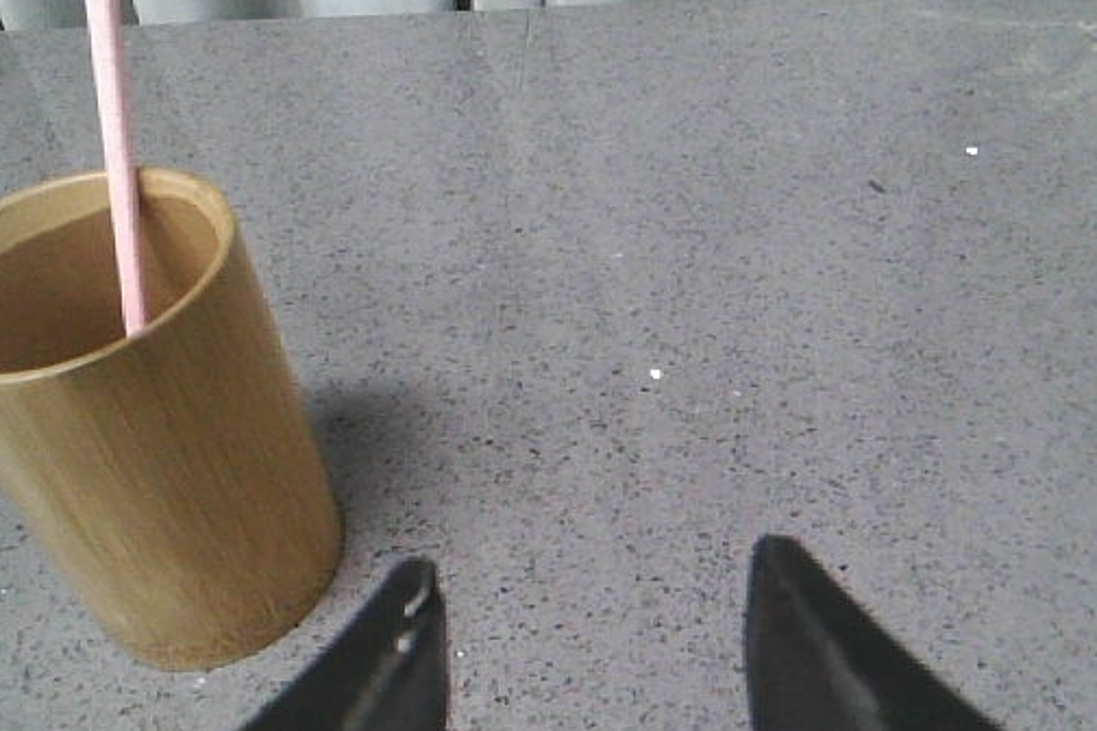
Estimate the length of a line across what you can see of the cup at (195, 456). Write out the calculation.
Actual size ≈ 14.4 cm
Edges: (5, 198), (307, 608)
Apparent size = √((307 - 5)² + (608 - 198)²) = 509 px
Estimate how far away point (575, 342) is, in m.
0.42
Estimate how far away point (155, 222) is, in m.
0.30
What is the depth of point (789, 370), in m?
0.40
